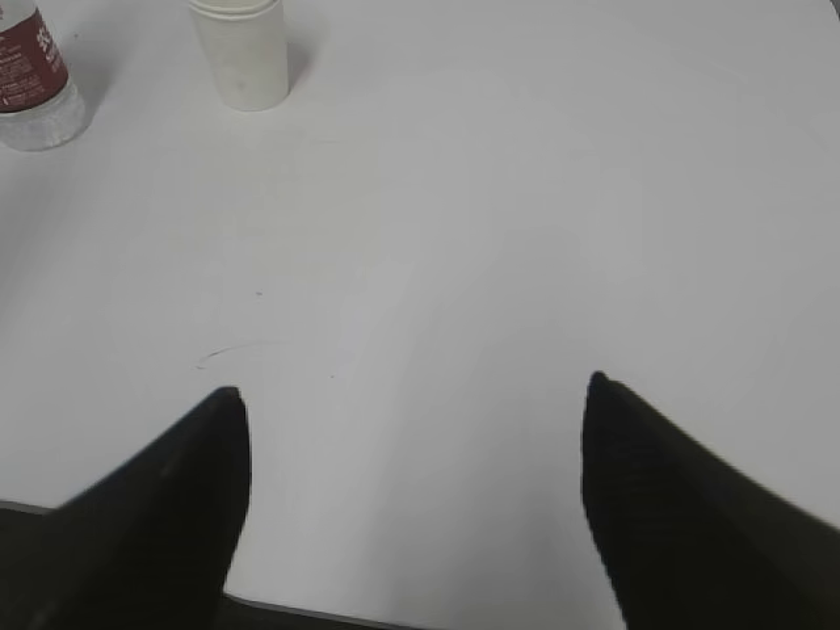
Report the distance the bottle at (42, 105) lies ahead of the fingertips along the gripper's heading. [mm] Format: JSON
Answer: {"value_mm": 371}
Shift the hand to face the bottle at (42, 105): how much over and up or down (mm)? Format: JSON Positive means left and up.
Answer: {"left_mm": 252, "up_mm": 4}
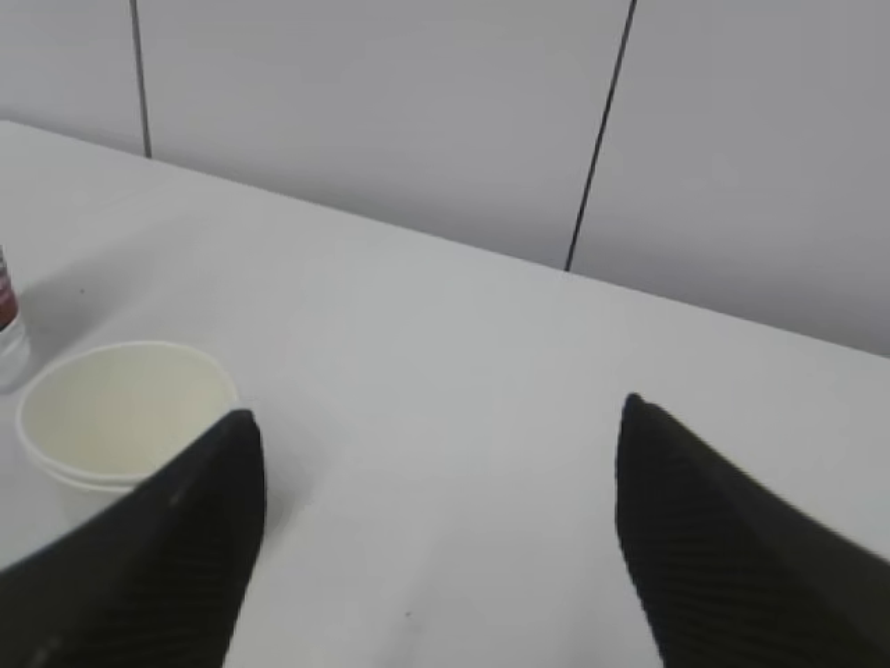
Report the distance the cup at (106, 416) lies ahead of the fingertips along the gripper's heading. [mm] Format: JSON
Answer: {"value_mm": 131}
